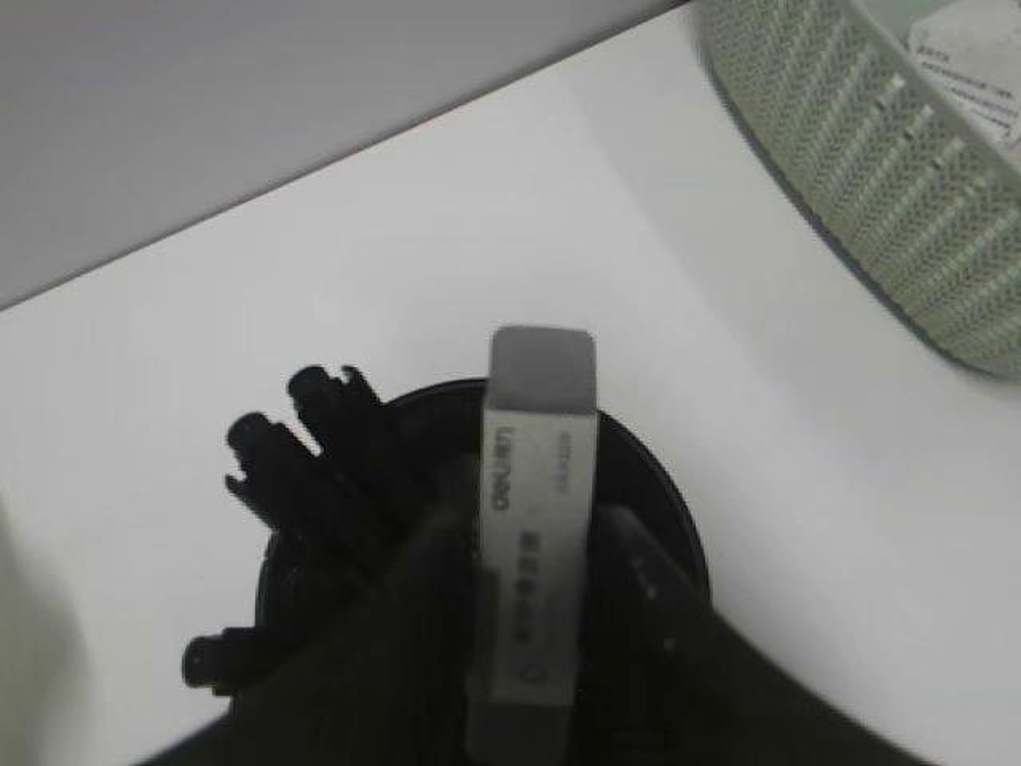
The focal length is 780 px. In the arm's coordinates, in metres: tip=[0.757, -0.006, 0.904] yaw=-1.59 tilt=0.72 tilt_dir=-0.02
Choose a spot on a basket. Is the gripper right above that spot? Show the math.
Basket: pixel (898, 176)
Spot straight below the gripper: (529, 587)
Error right in the image ~ 0.105 m
Error up in the image ~ 0.118 m
Image right, in the arm's axes = (cos(yaw), sin(yaw)) = (cos(-1.59), sin(-1.59)) = (-0.019, -1.000)
Image up, in the arm's axes = (-sin(yaw), cos(yaw)) = (1.000, -0.019)
Move = error right * image right + error up * image up = 0.105 * (-0.019, -1.000) + 0.118 * (1.000, -0.019) = (0.116, -0.107) m
Target = tip + move = (0.757, -0.006) + (0.116, -0.107) = (0.873, -0.113) m
Distance to move = sqrt(0.116**2 + (-0.107)**2) = 0.158 m
Lined up (within 0.02 m)? 0.158 >= 0.02, so no
